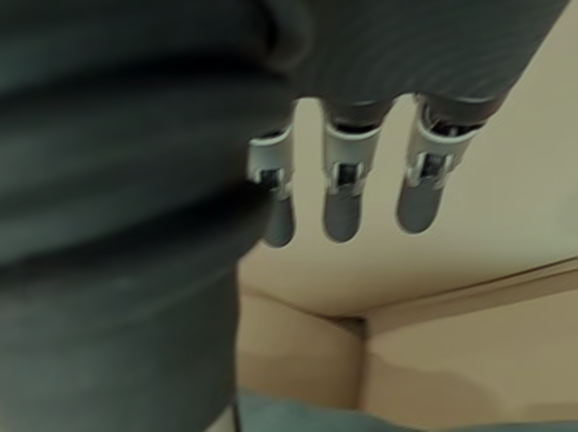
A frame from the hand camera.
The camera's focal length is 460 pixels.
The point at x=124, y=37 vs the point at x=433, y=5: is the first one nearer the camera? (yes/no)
yes
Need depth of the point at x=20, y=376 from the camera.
approximately 2.1 in
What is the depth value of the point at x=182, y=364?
approximately 2.4 in
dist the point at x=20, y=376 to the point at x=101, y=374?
approximately 0.3 in
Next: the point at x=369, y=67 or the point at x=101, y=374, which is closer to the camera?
the point at x=101, y=374
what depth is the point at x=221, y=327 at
approximately 2.6 in
